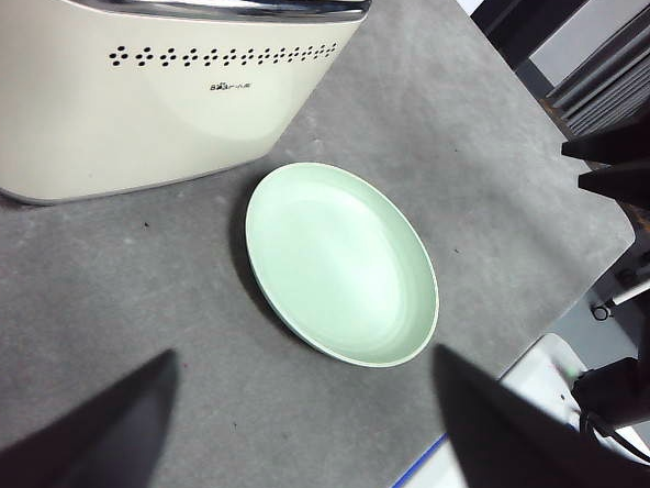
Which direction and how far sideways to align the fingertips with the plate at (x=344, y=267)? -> Right: 3.4 cm
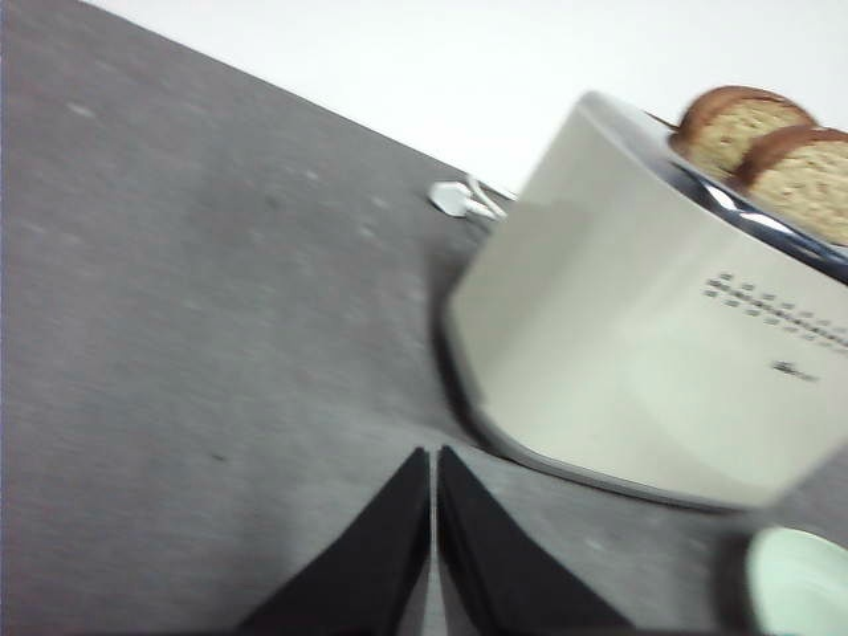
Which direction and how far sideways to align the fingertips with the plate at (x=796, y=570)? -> Right: 23.7 cm
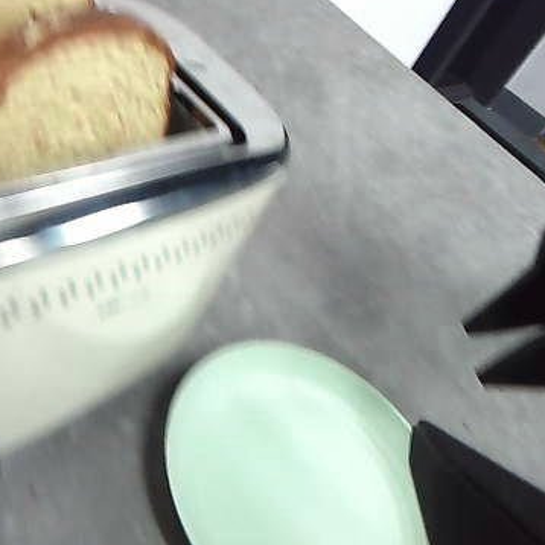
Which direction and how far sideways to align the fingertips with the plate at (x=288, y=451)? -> Right: 5.4 cm
